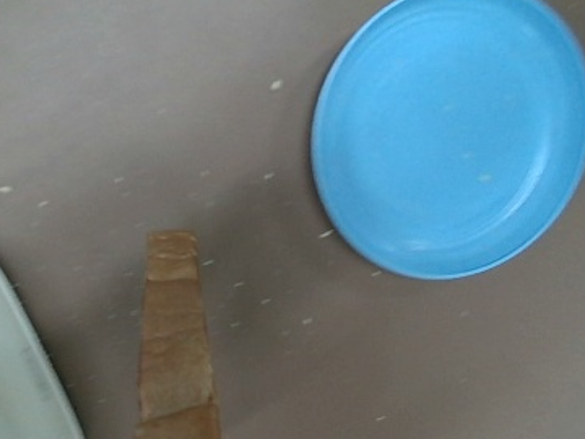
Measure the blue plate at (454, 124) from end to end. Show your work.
True span ≈ 20.2 cm
Endpoints: (344, 237), (562, 20)
Span in the image = √((562 − 344)² + (237 − 20)²) = 308 px
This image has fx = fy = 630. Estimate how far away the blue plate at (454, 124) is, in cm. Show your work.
Depth = focal length × true span ÷ span in the image = 630 × 20.2 ÷ 308 = 41.3 cm
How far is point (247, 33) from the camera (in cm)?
41.6
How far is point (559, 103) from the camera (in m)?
0.439
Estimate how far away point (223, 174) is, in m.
0.440
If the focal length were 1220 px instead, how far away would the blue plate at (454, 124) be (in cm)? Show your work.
Depth = focal length × true span ÷ span in the image = 1220 × 20.2 ÷ 308 = 80.0 cm
